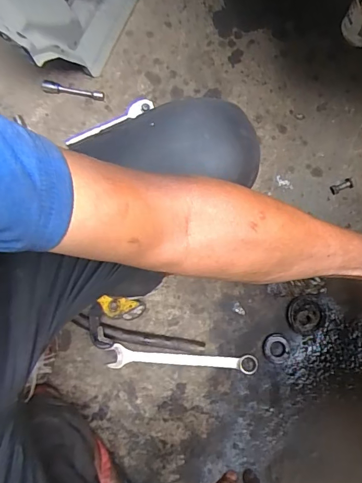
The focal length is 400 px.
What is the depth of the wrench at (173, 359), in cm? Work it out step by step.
Edges: (116, 355), (257, 362)
Real size across the line of sight ≈ 26.4 cm
Apparent size = sqrt((257 - 116)^2 + (362 - 355)^2) = 141 px
Depth = focal length * real size / apparent size = 400 * 26.4 / 141 = 74.9 cm
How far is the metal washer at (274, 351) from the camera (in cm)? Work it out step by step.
Edges: (276, 333), (276, 364)
Real size across the line of sight ≈ 5.8 cm
Apparent size = 364 - 333 = 31 px
Depth = focal length * real size / apparent size = 400 * 5.8 / 31 = 74.8 cm
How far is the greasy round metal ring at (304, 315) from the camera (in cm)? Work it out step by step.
Edges: (304, 295), (304, 336)
Real size across the line of sight ≈ 7.7 cm
Apparent size = 336 - 295 = 41 px
Depth = focal length * real size / apparent size = 400 * 7.7 / 41 = 75.1 cm
